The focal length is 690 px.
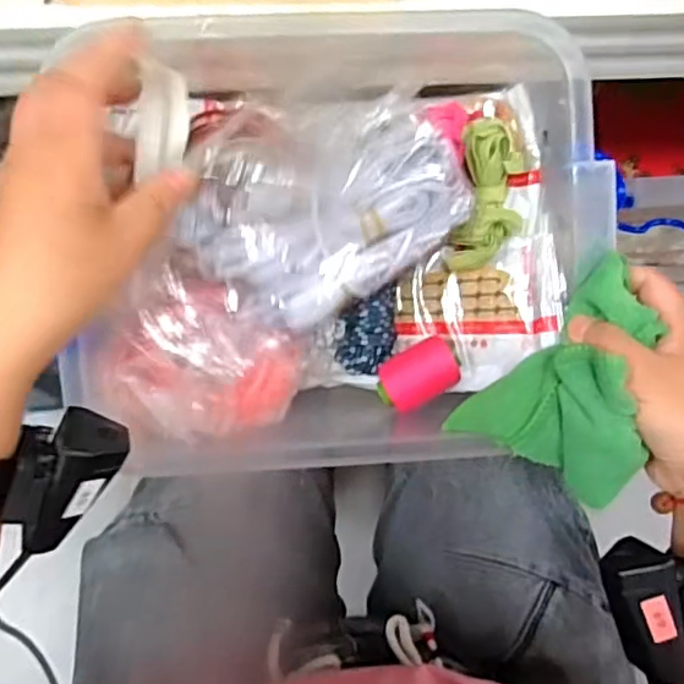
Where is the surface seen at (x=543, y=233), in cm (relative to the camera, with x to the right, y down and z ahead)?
(12.4, -6.7, 41.2)

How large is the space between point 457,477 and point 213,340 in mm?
205

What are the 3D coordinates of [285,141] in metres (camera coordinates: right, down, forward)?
(-0.031, -0.114, 0.390)

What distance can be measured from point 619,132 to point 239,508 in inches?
20.25

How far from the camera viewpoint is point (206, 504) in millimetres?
505

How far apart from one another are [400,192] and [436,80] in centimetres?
11.2

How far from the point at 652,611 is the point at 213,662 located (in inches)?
11.49

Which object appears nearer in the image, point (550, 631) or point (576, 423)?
point (576, 423)

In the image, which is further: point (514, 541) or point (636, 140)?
point (636, 140)

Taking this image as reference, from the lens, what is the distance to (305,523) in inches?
20.58

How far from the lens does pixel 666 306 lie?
1.216 feet

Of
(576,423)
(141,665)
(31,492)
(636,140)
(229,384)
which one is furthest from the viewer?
(636,140)

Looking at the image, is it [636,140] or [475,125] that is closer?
[475,125]

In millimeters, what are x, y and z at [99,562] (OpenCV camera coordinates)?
(-171, 157, 507)

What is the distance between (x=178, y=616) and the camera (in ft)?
1.60

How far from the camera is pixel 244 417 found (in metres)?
0.42

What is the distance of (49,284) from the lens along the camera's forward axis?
0.30 metres

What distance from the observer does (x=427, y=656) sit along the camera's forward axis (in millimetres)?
445

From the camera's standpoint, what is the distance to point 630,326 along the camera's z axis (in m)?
0.36

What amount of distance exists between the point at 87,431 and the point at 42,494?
34 mm

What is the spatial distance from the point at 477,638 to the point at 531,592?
0.157 feet

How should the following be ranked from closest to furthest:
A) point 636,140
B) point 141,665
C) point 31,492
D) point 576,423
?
1. point 31,492
2. point 576,423
3. point 141,665
4. point 636,140

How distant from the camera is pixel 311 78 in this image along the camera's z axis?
40.1cm
